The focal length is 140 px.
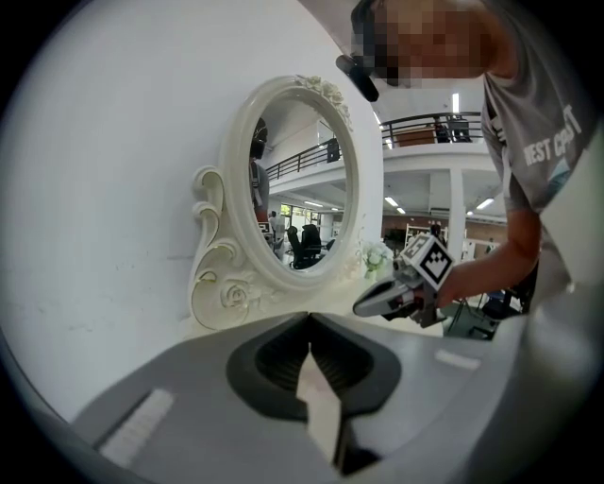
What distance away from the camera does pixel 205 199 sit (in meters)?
0.213

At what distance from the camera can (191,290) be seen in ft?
0.688

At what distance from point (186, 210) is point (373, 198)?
35.11 inches

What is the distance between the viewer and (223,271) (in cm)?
24.8

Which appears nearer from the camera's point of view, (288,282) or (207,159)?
(207,159)

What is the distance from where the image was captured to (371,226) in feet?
2.605

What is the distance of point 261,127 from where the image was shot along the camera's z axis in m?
0.261

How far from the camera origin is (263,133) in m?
0.274

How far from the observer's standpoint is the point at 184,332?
0.666ft

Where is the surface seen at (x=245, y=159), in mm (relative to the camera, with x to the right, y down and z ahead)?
(-113, -157, 241)

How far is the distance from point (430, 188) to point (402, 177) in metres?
1.084

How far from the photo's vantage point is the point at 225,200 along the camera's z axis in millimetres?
229

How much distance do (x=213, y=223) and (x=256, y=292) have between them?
0.174m

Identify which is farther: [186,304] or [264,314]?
[264,314]

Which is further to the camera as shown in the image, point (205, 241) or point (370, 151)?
point (370, 151)

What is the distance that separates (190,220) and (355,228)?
0.557 metres

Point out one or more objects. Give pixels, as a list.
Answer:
- ornate white oval mirror (302, 189)

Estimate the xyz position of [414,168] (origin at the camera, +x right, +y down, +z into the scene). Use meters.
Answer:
(2.235, -1.463, 2.279)
